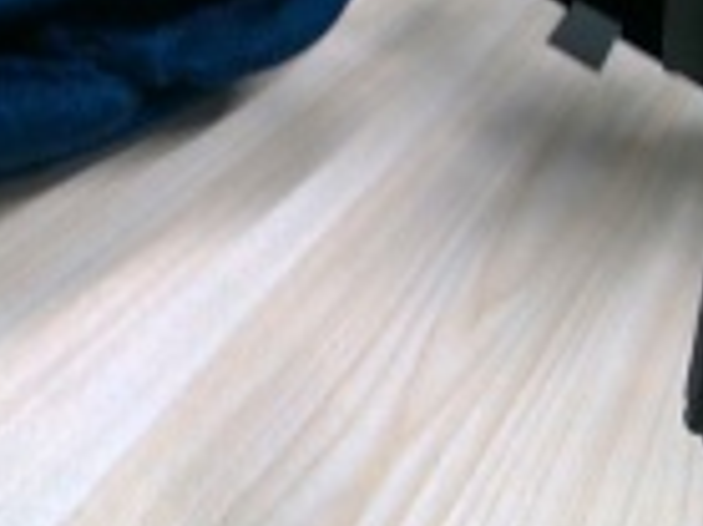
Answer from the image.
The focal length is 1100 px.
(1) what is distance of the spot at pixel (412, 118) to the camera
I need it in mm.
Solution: The camera is 315 mm from the spot at pixel (412, 118).
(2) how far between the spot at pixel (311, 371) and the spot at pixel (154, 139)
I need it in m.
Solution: Around 0.072 m, point to point.
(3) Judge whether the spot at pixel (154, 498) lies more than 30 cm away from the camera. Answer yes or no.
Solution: No
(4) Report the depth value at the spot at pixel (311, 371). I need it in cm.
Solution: That's 22.3 cm.
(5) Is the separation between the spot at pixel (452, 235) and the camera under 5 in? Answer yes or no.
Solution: No
